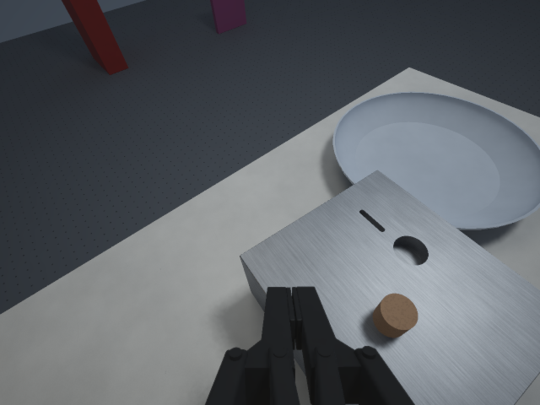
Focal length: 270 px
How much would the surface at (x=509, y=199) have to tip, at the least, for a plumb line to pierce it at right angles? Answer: Approximately 34°.
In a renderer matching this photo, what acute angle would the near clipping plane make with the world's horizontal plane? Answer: Approximately 38°.
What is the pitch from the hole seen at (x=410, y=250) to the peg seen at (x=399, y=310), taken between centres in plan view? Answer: Approximately 6 centimeters.
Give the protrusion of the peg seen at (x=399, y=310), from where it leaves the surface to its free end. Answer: Approximately 2 centimeters.
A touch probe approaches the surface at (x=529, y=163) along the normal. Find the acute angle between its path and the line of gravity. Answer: Approximately 47°.
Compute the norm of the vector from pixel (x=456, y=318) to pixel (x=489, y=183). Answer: Approximately 24 centimeters.
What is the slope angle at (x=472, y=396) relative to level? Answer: Approximately 0°.
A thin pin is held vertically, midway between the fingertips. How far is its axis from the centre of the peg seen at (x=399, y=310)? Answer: Approximately 6 centimeters.
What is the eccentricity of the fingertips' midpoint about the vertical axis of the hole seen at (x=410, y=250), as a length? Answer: Approximately 10 centimeters.
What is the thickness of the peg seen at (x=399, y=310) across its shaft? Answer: Approximately 2 centimeters.
